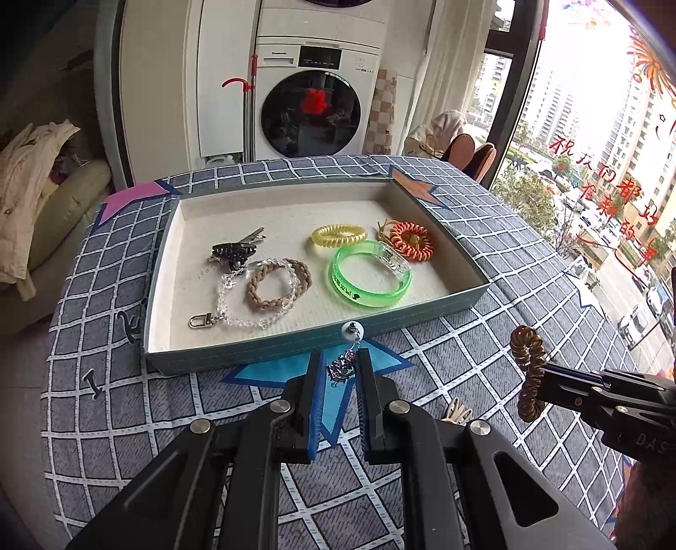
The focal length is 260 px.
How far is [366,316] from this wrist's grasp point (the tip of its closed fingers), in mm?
52

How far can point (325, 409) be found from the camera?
16.5 centimetres

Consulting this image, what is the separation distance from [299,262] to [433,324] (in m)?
0.14

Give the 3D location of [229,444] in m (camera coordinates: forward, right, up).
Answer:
(0.067, -0.035, -0.049)

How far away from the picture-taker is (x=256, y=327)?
19.6 cm

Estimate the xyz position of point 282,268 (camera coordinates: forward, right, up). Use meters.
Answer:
(0.238, -0.054, 0.020)

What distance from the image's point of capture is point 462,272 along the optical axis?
0.837ft

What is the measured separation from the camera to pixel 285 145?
1.14 meters

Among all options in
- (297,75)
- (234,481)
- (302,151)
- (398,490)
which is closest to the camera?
(234,481)

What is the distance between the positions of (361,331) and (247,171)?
14.39 inches

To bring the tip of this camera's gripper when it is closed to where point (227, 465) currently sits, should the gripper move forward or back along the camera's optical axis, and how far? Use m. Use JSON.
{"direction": "back", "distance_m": 0.067}

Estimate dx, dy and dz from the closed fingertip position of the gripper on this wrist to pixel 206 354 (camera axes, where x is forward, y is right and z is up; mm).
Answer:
(18, -86, -7)

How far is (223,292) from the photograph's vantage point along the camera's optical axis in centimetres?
21.1

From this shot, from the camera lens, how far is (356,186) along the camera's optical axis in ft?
1.10

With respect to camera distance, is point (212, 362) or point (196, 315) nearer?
point (212, 362)

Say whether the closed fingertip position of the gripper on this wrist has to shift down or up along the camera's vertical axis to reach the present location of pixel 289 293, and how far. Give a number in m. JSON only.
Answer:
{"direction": "up", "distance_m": 0.032}

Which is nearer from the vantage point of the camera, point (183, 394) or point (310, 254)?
point (183, 394)

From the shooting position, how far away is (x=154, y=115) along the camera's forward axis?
59.2 centimetres

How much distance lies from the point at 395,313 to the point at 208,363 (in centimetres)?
13.8

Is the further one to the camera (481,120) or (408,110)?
(408,110)

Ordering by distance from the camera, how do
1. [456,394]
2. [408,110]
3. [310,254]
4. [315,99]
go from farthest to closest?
[408,110] → [315,99] → [310,254] → [456,394]

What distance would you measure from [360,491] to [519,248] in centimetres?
40.8

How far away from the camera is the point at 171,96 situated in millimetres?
571

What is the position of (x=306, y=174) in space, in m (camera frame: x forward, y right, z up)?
(0.396, -0.056, 0.188)

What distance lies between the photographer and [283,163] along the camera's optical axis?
412 millimetres

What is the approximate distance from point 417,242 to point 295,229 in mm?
140

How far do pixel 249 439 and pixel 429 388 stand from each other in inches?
6.12
